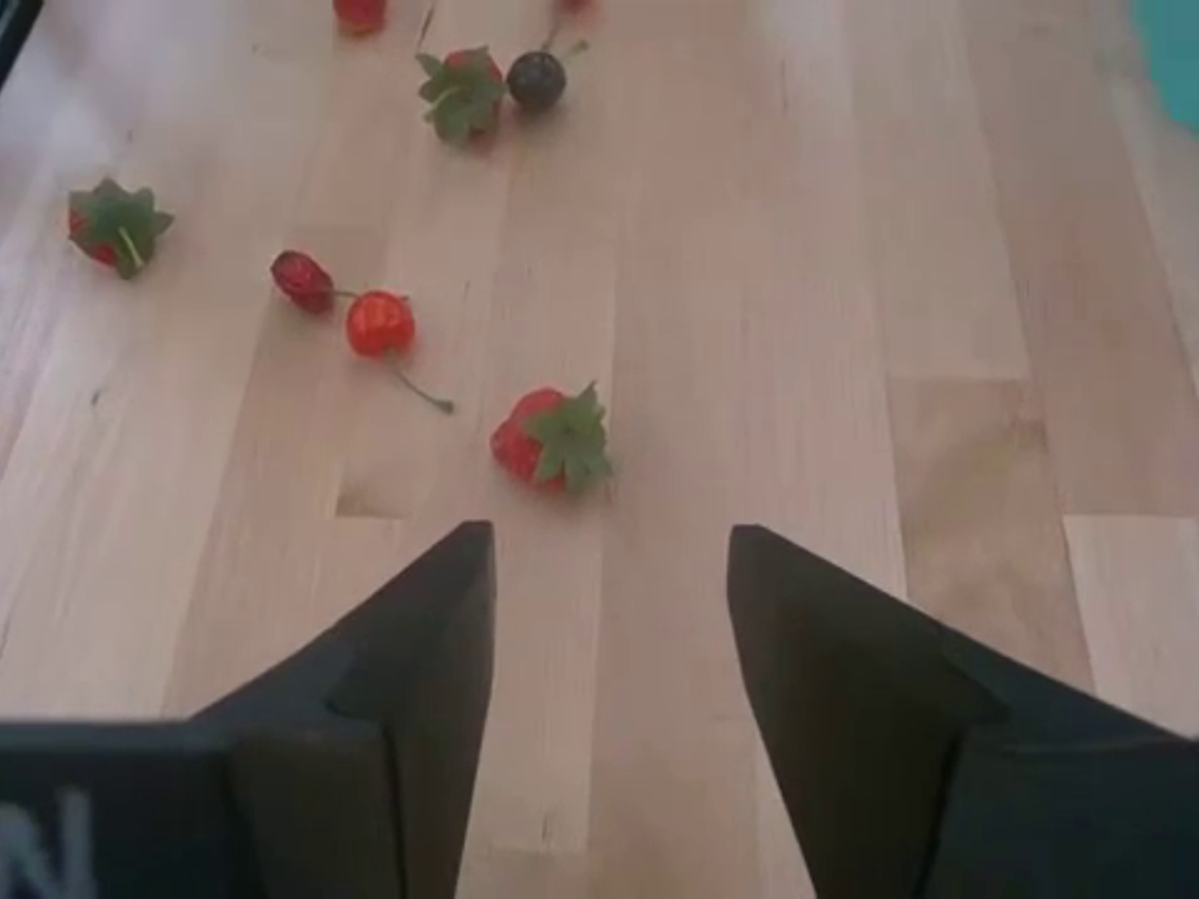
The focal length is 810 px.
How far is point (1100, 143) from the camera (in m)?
0.305
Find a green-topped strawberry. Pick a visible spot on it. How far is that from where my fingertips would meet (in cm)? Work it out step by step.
Where the fingertips would meet: at (607, 587), depth: about 10.9 cm
Green-topped strawberry: at (118, 223), depth: about 32.8 cm
Ahead = object depth - fingertip depth = 32.8 - 10.9 = 21.9 cm
Right of the fingertips: about -17.8 cm
Down from the fingertips: about -11.0 cm
Total distance = sqrt(ahead^2 + right^2 + down^2) = sqrt(21.9^2 + (-17.8)^2 + (-11.0)^2) = 30.3 cm
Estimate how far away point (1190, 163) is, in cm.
29.6
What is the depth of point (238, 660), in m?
0.264
